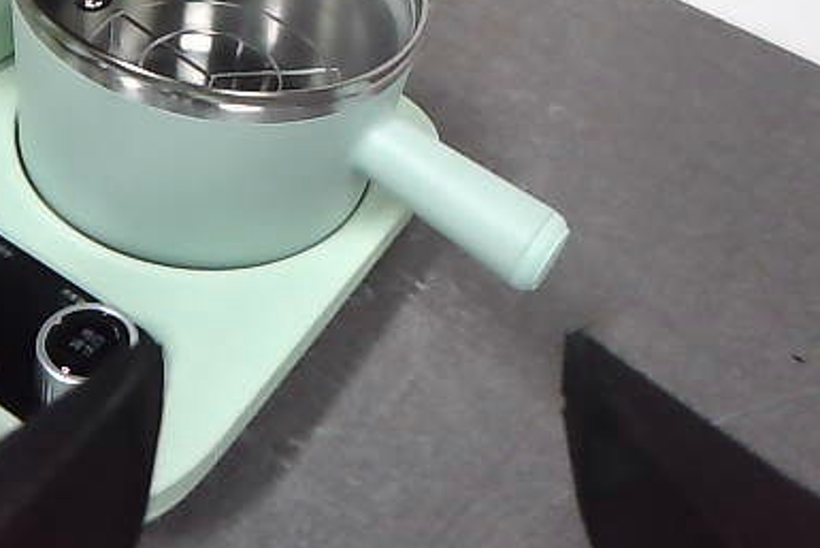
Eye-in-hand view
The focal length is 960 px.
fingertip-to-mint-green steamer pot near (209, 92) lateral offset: 50 millimetres to the left
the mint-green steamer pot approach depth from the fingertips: 192 millimetres
